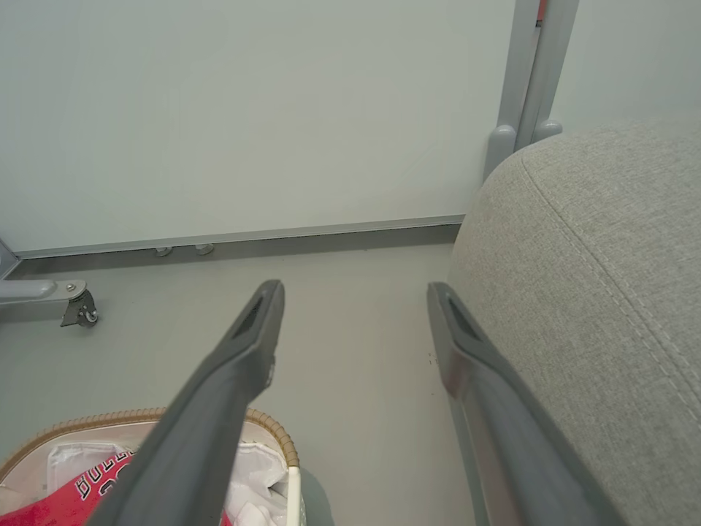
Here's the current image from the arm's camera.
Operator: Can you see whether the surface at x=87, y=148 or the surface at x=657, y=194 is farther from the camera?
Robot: Checking the surface at x=87, y=148 against the surface at x=657, y=194, the farther from the camera turns out to be the surface at x=87, y=148.
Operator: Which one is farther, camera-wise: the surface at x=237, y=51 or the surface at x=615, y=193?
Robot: Measured from the camera, the farther of the surface at x=237, y=51 and the surface at x=615, y=193 is the surface at x=237, y=51.
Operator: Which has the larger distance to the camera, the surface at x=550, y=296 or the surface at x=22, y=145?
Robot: When the surface at x=550, y=296 and the surface at x=22, y=145 are compared by camera distance, the farther is the surface at x=22, y=145.
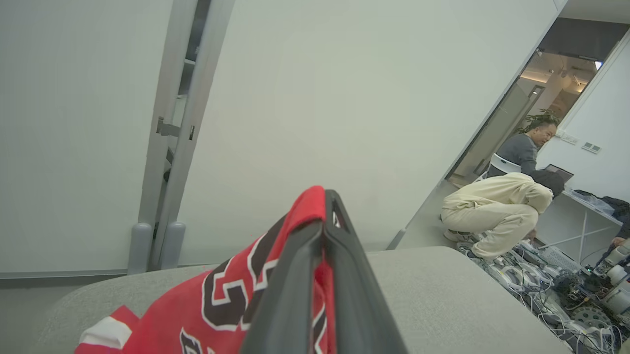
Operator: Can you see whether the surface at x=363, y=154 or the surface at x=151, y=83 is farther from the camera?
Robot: Checking the surface at x=363, y=154 against the surface at x=151, y=83, the farther from the camera turns out to be the surface at x=363, y=154.
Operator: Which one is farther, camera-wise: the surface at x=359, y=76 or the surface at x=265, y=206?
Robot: Measured from the camera, the farther of the surface at x=359, y=76 and the surface at x=265, y=206 is the surface at x=265, y=206.
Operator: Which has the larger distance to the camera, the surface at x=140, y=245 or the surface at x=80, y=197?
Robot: When the surface at x=140, y=245 and the surface at x=80, y=197 are compared by camera distance, the farther is the surface at x=140, y=245.
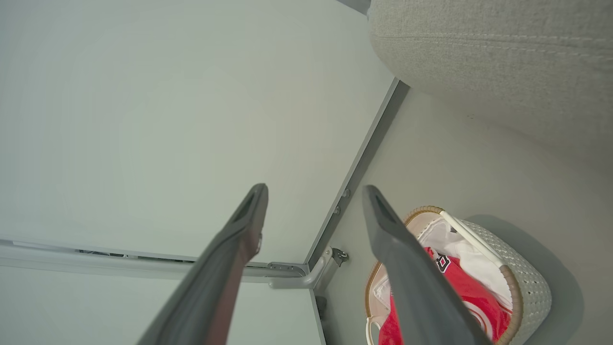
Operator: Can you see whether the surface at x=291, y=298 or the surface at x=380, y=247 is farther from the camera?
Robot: Checking the surface at x=291, y=298 against the surface at x=380, y=247, the farther from the camera turns out to be the surface at x=291, y=298.
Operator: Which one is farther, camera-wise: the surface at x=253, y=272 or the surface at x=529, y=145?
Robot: Measured from the camera, the farther of the surface at x=253, y=272 and the surface at x=529, y=145 is the surface at x=253, y=272.
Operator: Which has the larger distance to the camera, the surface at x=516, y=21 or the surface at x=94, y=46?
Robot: When the surface at x=516, y=21 and the surface at x=94, y=46 are compared by camera distance, the farther is the surface at x=94, y=46.
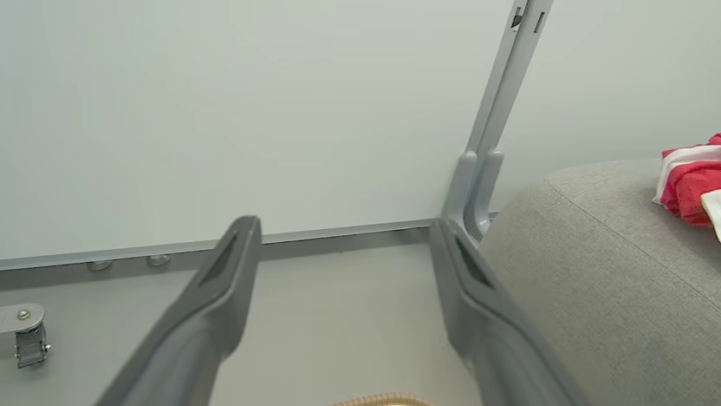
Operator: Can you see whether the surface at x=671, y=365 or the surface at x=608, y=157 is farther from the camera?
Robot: Checking the surface at x=671, y=365 against the surface at x=608, y=157, the farther from the camera turns out to be the surface at x=608, y=157.
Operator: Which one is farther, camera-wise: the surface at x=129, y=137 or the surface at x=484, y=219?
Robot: Measured from the camera, the farther of the surface at x=129, y=137 and the surface at x=484, y=219 is the surface at x=484, y=219.
